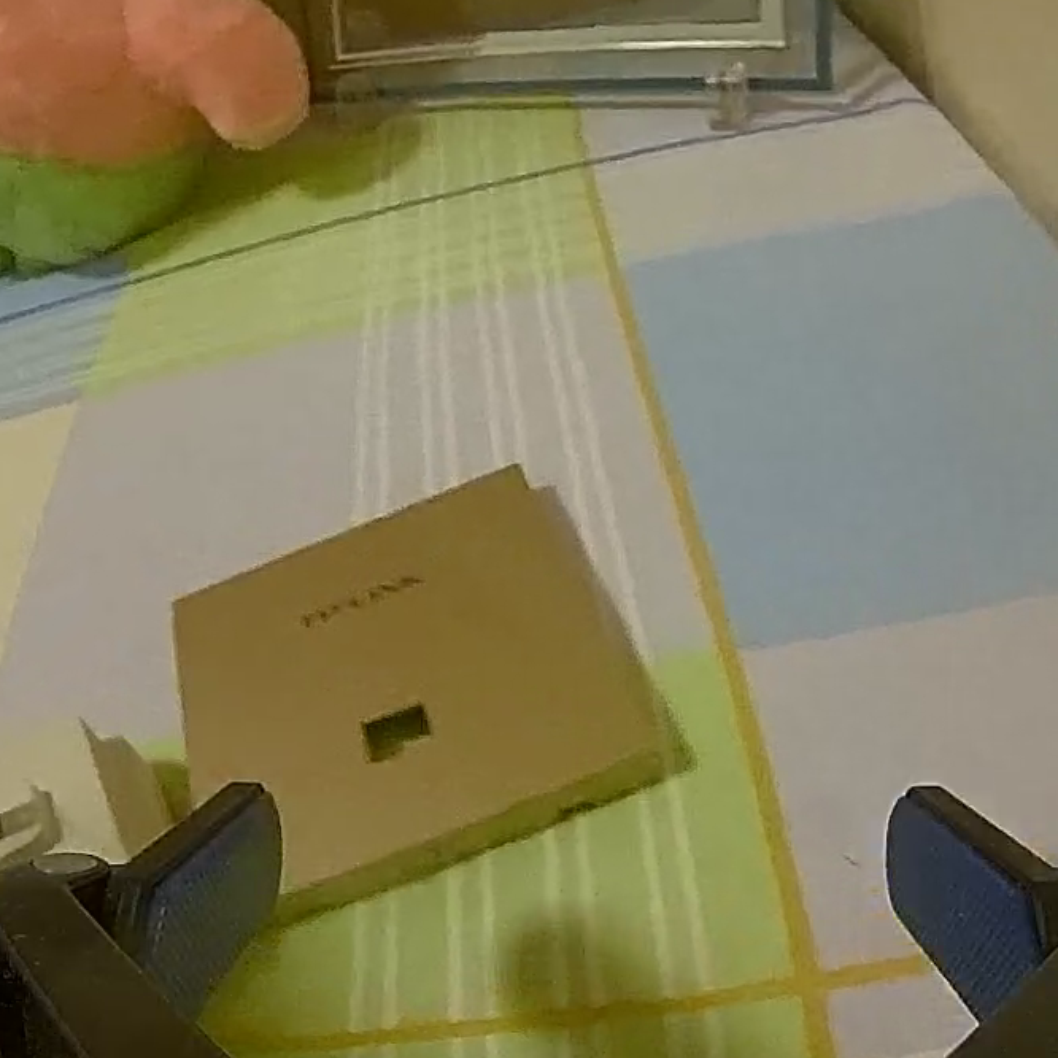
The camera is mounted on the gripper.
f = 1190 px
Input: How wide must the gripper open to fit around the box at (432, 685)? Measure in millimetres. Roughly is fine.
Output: Maybe 87 mm.
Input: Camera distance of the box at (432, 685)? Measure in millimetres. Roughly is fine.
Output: The camera is 219 mm from the box at (432, 685).
